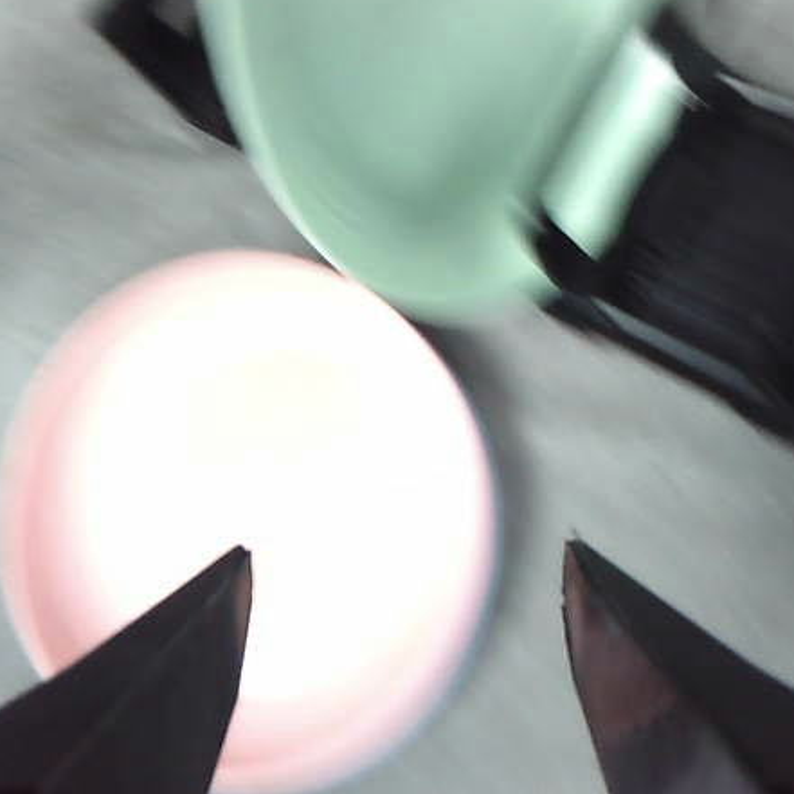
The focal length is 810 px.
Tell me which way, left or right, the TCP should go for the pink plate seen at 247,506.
Left!
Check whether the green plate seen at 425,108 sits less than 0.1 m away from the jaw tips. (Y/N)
N
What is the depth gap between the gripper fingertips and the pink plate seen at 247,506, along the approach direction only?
Estimated 0.191 m.
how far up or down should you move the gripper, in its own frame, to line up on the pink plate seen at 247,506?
Shift 0.101 m down.
